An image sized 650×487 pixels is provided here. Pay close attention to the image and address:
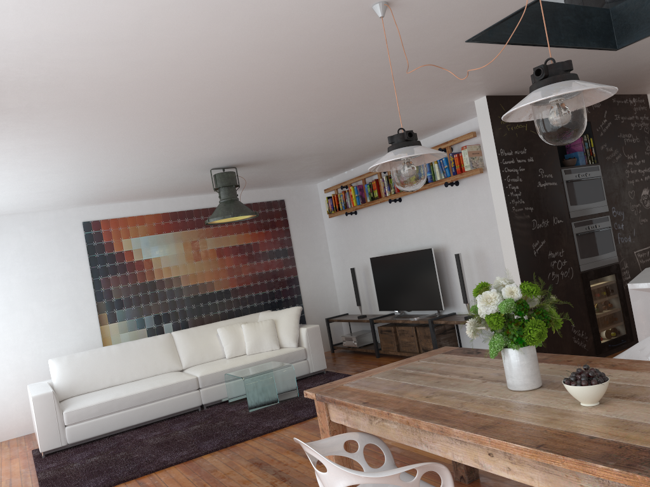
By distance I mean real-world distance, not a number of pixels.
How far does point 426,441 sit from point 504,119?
3.98 feet

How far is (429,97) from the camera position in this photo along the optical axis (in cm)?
457

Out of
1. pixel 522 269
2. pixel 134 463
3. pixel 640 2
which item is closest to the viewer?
pixel 640 2

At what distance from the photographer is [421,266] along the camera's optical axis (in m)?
6.45

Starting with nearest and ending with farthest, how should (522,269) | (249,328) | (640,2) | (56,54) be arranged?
(56,54) < (640,2) < (522,269) < (249,328)

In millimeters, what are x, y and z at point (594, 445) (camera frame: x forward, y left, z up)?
(1543, -739, -554)

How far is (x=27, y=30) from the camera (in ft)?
7.60

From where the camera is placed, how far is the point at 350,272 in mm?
8113

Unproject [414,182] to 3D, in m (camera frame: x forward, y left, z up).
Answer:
(2.58, -0.41, 0.28)

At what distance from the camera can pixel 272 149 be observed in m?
5.53

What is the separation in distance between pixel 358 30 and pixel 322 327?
591 cm

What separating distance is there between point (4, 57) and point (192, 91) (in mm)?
1096

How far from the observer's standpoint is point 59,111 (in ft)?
11.0

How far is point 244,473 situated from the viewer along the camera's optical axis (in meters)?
3.90

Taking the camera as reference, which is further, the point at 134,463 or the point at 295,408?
the point at 295,408

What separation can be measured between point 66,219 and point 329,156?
325 centimetres

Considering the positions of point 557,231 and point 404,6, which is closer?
point 404,6

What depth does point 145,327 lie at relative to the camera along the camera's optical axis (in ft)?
23.2

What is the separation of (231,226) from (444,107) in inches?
149

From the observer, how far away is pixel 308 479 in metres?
3.58

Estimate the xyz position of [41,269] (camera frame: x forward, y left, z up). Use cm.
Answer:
(659, 332, -30)

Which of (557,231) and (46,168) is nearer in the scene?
(46,168)

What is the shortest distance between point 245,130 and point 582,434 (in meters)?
3.59
